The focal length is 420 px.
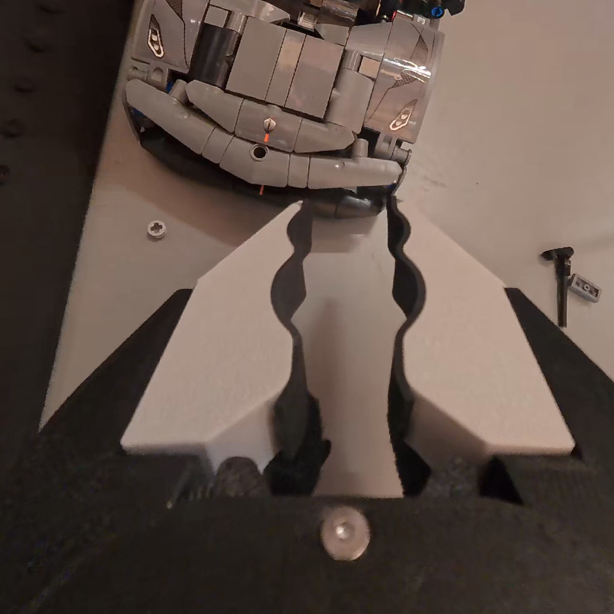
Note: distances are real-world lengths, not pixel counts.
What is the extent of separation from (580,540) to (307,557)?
0.032 metres

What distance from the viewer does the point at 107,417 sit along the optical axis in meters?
0.073

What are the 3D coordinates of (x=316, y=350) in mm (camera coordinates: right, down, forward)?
(6, 17, 190)

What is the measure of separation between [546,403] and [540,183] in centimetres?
19.1

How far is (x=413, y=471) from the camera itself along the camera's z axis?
0.603ft

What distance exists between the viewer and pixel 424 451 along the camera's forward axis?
76 mm

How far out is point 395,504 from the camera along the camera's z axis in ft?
0.182

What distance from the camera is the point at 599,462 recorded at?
61 mm

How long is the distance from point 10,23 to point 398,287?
20.9 centimetres

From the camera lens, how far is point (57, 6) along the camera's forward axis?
0.609ft

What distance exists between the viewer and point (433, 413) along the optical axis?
69 mm

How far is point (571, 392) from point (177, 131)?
0.156m

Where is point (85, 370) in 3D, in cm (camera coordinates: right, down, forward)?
(-8.5, 2.2, 18.1)

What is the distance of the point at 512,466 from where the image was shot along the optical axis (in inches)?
2.43

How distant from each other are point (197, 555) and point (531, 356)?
0.200 ft

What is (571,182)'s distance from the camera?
0.705 feet

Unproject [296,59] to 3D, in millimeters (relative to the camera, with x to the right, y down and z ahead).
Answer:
(-4, -99, 154)
